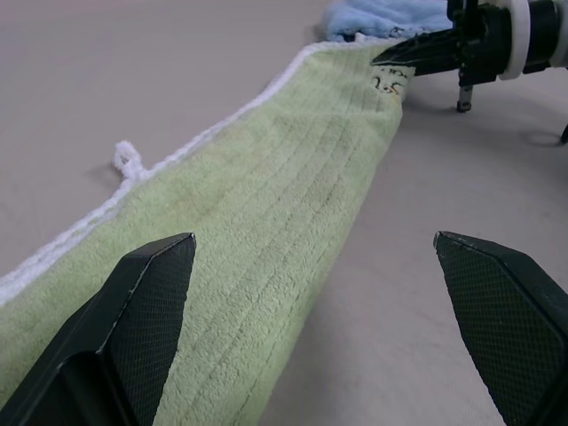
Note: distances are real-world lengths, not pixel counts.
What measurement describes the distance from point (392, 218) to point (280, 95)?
5.33 inches

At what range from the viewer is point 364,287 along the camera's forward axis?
6.42 inches

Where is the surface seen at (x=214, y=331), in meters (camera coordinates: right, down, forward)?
(-0.025, 0.043, 0.127)

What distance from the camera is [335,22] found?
0.395 meters

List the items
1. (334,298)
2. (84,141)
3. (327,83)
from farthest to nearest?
(327,83) > (84,141) > (334,298)

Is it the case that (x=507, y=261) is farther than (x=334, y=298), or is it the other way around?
(x=334, y=298)

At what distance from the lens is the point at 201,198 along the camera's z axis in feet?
0.588

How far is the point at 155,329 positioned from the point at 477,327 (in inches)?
2.88

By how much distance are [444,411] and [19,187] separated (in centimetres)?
22.8

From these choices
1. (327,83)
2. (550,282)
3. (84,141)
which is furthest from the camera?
(327,83)

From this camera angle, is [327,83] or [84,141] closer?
[84,141]

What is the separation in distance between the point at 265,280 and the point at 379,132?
0.496ft

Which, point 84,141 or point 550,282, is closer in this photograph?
point 550,282

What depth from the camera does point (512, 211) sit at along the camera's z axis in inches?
8.66

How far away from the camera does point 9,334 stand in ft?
0.399

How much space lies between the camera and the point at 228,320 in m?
0.131

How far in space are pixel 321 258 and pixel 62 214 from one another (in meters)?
0.130

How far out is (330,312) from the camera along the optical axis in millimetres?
151

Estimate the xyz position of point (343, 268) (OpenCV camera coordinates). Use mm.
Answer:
(28, 26, 168)

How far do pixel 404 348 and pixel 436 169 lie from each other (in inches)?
5.59

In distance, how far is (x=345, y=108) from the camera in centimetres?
26.2

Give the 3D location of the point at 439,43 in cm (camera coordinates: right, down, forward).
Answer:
(12.3, -13.6, 27.5)

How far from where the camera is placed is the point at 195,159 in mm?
203
